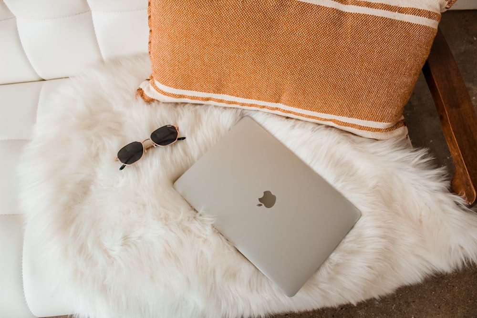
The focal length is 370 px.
Query: length the sunglasses please
Round it.
Result: 13 centimeters
Query: depth from camera for the laptop lid
Round it.
Result: 69 centimeters
Query: What would the laptop lid measure tip to tip? Round it.
Result: 30 centimeters
Query: What would a ruler say the gold sunglasses frame is, lengthwise? Round it.
Result: 14 centimeters
